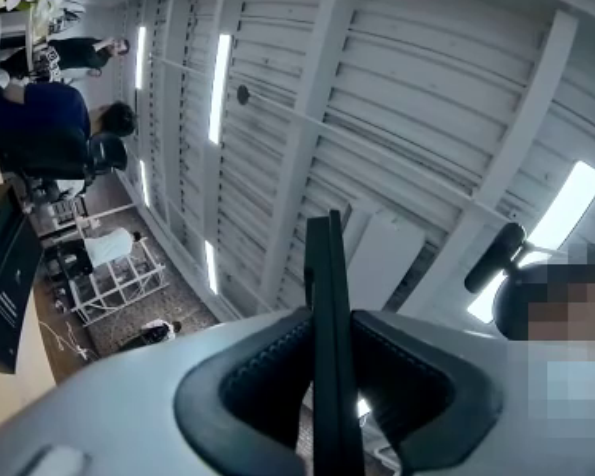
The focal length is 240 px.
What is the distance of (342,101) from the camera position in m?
1.945

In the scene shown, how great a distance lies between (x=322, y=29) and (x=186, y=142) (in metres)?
3.448

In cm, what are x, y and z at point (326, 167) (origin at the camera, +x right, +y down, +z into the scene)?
(29.2, -70.8, 234.3)

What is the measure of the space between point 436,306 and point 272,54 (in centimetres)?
318.3

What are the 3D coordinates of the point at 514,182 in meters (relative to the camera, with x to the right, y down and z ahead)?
(1.560, -0.350, 1.288)

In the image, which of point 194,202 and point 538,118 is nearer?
point 538,118

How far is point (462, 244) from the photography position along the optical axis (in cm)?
152.9

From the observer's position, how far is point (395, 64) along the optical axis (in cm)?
150.8

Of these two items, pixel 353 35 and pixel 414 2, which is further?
pixel 353 35

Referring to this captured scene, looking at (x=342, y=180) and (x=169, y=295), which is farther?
(x=169, y=295)

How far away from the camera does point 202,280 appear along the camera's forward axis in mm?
4974

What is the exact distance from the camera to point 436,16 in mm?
1131

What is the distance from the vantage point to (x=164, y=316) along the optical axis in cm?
426.2

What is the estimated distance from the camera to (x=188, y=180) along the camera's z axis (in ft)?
14.813

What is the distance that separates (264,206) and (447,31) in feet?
9.183

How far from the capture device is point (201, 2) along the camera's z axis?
2.623 metres

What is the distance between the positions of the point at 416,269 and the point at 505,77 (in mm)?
1789
